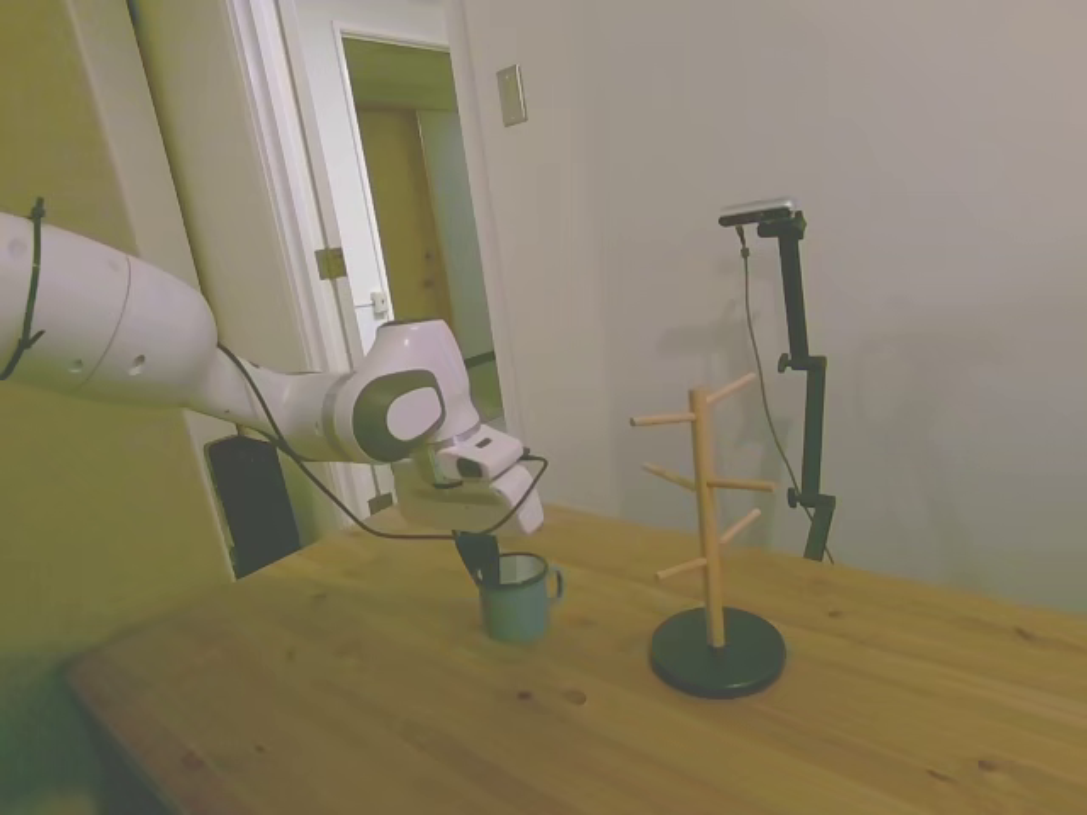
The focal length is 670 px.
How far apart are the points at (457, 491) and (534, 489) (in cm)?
9.3
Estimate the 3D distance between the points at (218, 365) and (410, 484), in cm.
27.4
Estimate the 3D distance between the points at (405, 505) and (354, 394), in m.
0.239
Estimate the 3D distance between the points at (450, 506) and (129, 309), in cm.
41.2
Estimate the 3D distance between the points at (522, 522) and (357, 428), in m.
0.205
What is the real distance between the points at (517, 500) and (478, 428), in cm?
9.3
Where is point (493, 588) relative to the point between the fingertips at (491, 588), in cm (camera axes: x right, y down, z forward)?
0.3, -0.3, -1.2
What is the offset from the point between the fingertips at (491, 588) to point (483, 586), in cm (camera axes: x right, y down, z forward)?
-1.0, -0.5, -1.0
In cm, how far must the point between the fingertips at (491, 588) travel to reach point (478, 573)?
3.1
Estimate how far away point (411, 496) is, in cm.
81.2
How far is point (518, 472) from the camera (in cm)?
72.4
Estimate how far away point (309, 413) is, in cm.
65.9
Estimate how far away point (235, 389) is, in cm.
63.0
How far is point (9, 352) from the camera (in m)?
0.413
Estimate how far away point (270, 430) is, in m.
0.676
